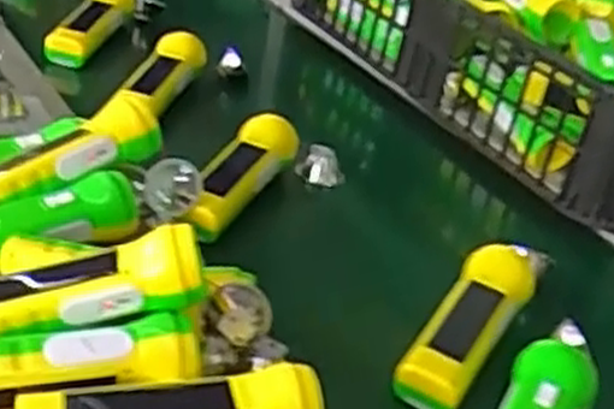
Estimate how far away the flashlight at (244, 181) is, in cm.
78.8
